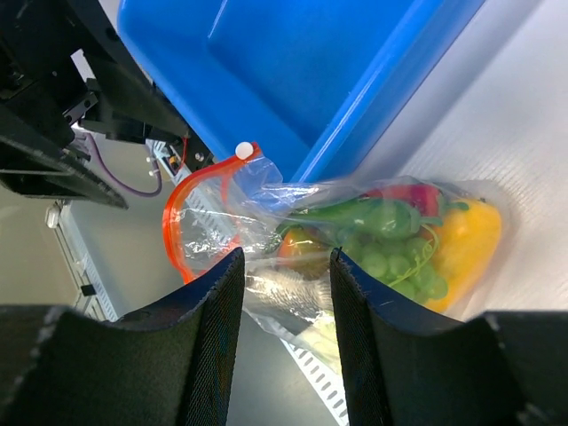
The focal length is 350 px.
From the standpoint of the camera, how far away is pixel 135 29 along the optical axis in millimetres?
481

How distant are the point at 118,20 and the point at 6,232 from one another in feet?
3.077

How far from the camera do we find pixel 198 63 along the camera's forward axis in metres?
0.513

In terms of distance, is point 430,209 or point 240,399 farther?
point 240,399

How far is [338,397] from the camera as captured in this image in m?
0.413

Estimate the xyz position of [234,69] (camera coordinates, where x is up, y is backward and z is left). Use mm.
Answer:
(214, -517, 77)

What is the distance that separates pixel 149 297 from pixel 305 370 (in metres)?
0.374

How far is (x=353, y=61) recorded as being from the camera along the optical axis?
1.311 ft

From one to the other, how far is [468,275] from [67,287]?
3.220 feet

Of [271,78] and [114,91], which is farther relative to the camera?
[271,78]

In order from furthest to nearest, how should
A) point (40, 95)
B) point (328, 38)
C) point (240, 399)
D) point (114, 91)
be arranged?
point (240, 399) > point (328, 38) > point (114, 91) > point (40, 95)

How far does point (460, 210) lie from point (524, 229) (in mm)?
72

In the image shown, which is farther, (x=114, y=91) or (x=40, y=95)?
(x=114, y=91)

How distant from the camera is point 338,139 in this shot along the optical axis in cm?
27.1

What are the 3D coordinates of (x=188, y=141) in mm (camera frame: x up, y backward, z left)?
(118, -582, 165)

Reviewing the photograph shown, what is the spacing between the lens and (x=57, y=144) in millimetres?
235

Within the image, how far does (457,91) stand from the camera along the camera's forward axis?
334 millimetres

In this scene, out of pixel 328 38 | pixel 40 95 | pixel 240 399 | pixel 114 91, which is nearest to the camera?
pixel 40 95

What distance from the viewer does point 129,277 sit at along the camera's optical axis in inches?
28.29

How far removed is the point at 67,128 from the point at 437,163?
12.86 inches

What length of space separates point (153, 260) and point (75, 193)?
0.445 meters

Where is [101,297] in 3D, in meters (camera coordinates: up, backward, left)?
(-0.203, -0.786, 0.428)

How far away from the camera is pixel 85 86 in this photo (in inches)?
10.09
